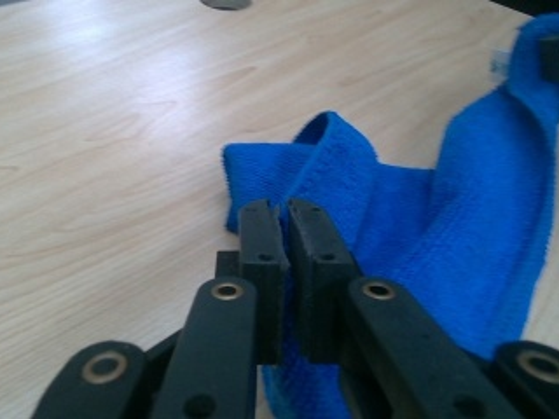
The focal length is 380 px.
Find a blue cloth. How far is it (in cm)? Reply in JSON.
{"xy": [444, 227], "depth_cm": 14.5}
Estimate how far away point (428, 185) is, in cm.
19.6
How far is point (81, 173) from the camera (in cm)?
19.5
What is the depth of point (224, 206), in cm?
18.9
